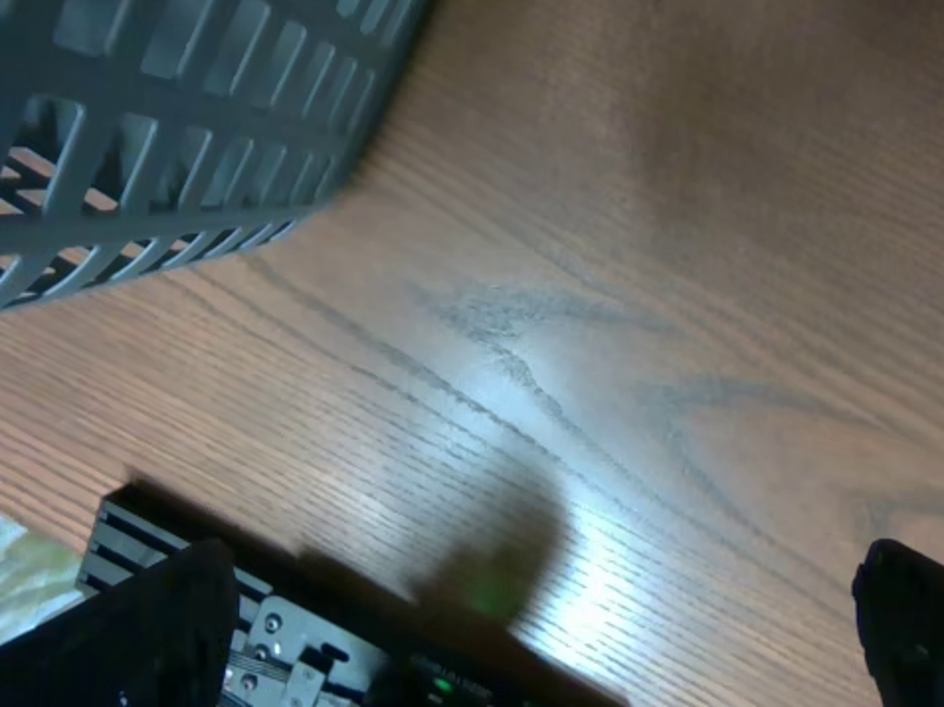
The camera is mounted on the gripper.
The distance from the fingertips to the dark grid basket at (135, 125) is 142 mm.
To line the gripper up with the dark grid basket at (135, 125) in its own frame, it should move 96 mm to the left and 54 mm up.
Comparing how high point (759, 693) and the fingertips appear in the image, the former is lower.
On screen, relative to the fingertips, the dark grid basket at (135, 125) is higher.
